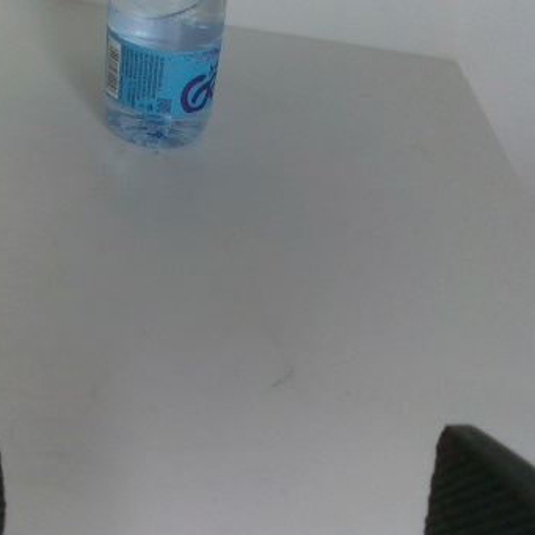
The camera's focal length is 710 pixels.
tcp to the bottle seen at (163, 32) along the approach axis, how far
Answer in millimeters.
299 millimeters.
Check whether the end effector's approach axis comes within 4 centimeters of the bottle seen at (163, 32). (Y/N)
N.
